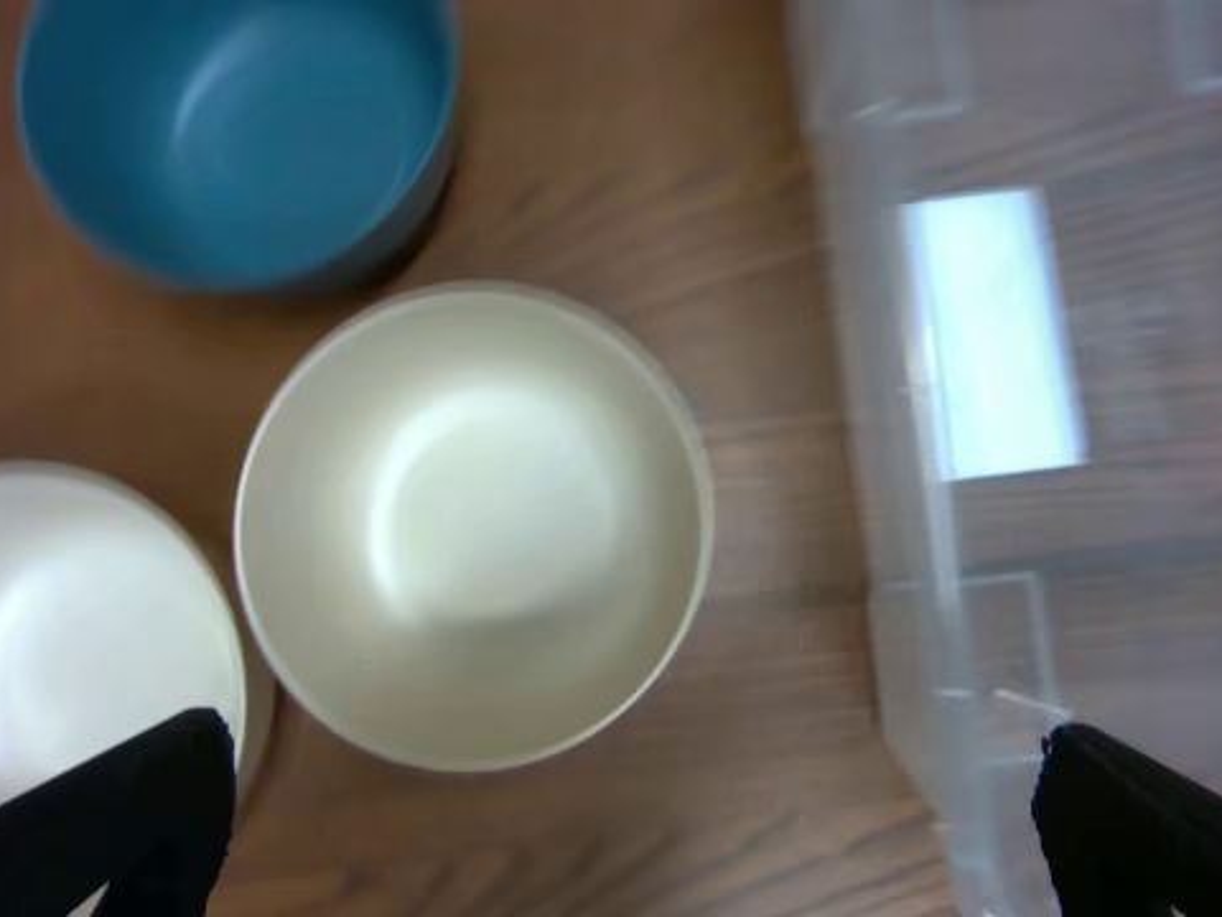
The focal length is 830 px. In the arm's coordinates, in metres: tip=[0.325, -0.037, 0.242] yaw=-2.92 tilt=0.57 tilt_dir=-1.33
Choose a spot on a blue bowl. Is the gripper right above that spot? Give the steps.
Blue bowl: at (238, 131)
Spot straight below the gripper: (641, 610)
Error right in the image ≈ -0.187 m
Error up in the image ≈ 0.212 m
Image right, in the arm's axes = (cos(yaw), sin(yaw)) = (cos(-2.92), sin(-2.92)) = (-0.976, -0.220)
Image up, in the arm's axes = (-sin(yaw), cos(yaw)) = (0.220, -0.976)
Move = error right * image right + error up * image up = -0.187 * (-0.976, -0.220) + 0.212 * (0.220, -0.976) = (0.229, -0.166) m
Goal = tip + move = (0.325, -0.037) + (0.229, -0.166) = (0.554, -0.203) m
Distance to move = sqrt(0.229^2 + (-0.166)^2) = 0.283 m
Lined up (within 0.02 m)? 0.283 >= 0.02, so no
